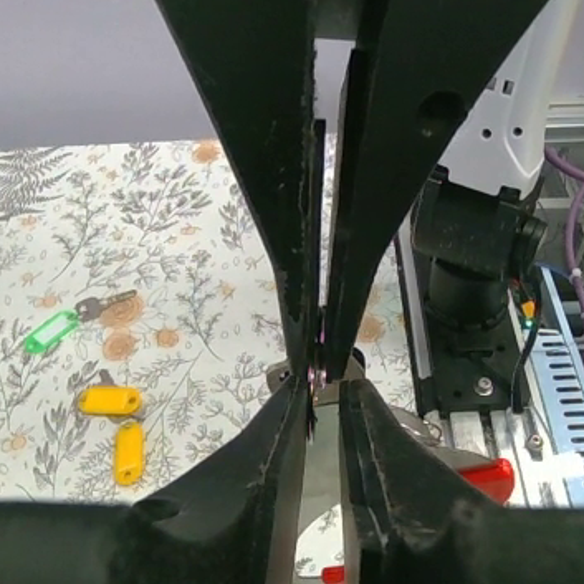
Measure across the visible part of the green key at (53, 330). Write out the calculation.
Actual size ≈ 4.9 cm
Endpoints: (27, 350), (76, 313)
Size in pixels = √((76 − 27)² + (350 − 313)²) = 61 px
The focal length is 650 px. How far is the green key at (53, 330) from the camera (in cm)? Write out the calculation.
Distance = focal length × actual size / size in pixels = 650 × 4.9 / 61 = 52.2 cm
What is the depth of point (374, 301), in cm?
55.3
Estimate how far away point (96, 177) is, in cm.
67.3
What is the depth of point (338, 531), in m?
0.425
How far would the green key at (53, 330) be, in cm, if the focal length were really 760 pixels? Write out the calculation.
Distance = focal length × actual size / size in pixels = 760 × 4.9 / 61 = 61.0 cm
